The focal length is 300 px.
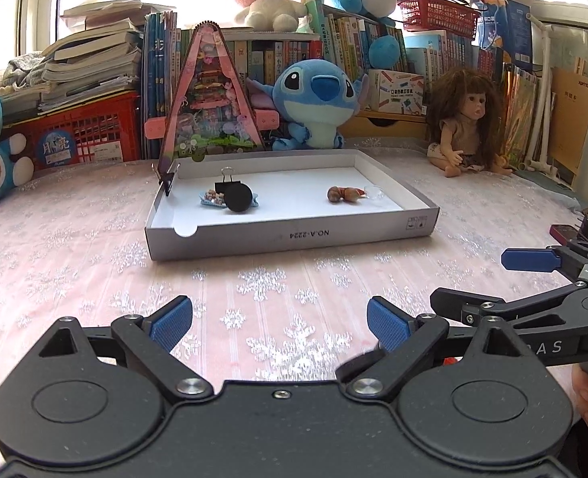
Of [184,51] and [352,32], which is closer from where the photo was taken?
[184,51]

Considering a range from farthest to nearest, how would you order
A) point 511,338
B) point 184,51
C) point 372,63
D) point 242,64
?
point 372,63, point 242,64, point 184,51, point 511,338

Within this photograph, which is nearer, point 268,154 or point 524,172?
point 268,154

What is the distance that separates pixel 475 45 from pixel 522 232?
0.579m

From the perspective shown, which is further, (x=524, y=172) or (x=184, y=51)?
(x=524, y=172)

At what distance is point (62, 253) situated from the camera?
25.4cm

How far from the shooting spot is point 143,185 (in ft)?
1.328

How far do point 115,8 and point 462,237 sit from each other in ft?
2.271

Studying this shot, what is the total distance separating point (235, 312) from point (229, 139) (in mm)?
330

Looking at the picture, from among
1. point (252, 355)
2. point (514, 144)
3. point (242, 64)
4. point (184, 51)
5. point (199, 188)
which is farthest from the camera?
point (514, 144)

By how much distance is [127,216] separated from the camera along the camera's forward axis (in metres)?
0.324

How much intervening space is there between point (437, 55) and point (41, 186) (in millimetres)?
895

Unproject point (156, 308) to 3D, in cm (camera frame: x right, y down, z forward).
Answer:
(-10.6, 5.5, 21.2)

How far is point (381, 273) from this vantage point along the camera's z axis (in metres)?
0.263

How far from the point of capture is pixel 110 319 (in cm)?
19.3

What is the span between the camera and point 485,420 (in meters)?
0.043

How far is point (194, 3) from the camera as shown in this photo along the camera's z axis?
53.7cm

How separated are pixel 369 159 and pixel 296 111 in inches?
5.62

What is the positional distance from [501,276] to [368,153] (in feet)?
1.206

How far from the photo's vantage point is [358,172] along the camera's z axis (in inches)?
19.11

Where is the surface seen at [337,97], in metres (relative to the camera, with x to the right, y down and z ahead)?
(0.072, -0.230, 0.450)

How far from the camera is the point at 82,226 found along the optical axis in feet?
0.984

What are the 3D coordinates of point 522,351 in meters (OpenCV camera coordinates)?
(0.068, 0.034, 0.064)
